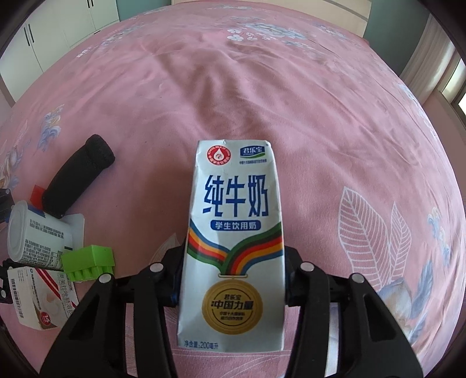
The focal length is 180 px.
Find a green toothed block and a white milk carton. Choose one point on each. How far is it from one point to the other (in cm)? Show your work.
Green toothed block: at (88, 261), depth: about 8.1 cm
White milk carton: at (233, 247), depth: about 8.0 cm
Difference across the image: about 9.5 cm
Depth difference = 8.1 - 8.0 = 0.1 cm
Distance = sqrt(difference across the image^2 + depth difference^2) = sqrt(9.5^2 + 0.1^2) = 9.5 cm
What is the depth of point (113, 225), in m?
0.114
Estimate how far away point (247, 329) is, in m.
0.060
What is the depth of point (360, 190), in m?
0.131
